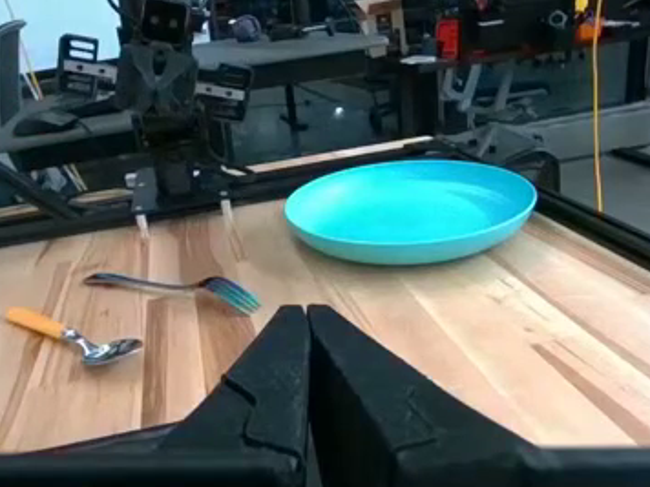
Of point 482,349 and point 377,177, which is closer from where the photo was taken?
point 482,349

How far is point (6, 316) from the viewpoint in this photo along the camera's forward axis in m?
0.517

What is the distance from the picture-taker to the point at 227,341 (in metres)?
0.463

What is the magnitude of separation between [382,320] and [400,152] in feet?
1.449

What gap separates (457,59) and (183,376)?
7.620ft

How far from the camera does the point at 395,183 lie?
72.3 centimetres

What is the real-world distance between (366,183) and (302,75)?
0.489m

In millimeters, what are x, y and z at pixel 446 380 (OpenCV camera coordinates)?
(78, 89, 402)

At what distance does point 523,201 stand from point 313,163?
35.3 cm

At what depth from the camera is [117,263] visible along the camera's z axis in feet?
2.039

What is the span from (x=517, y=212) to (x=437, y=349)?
0.221 metres

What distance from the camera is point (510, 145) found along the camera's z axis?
3654 millimetres

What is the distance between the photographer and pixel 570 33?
2.447 metres

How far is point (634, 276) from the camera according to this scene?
0.509m

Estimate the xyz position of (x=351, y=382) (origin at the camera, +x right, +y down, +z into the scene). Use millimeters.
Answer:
(3, 17, 76)

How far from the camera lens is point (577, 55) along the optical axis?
2836 millimetres

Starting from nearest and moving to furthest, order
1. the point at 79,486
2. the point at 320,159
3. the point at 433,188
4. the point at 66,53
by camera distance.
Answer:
the point at 79,486
the point at 66,53
the point at 433,188
the point at 320,159

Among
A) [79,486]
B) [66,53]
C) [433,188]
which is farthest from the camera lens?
[433,188]

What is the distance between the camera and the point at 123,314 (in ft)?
1.696

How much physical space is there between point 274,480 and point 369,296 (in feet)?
1.584

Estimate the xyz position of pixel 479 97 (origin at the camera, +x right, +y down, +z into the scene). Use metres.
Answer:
(0.923, -0.890, 3.708)

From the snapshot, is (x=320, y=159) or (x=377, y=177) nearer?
(x=377, y=177)

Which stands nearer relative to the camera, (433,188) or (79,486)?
(79,486)
